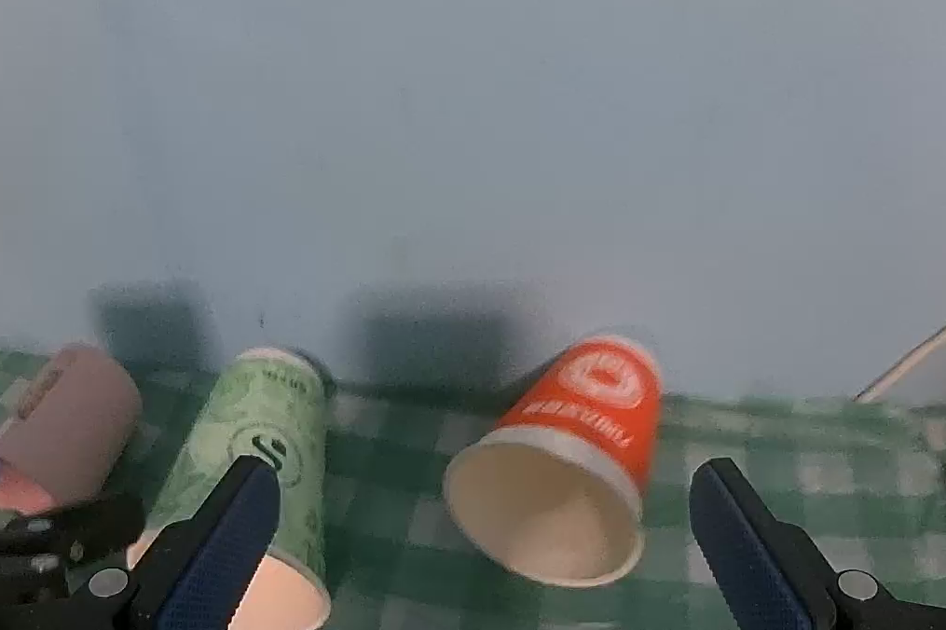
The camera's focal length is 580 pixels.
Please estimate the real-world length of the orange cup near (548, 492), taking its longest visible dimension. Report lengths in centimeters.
10.7 centimeters
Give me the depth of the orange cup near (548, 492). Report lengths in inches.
10.8 inches
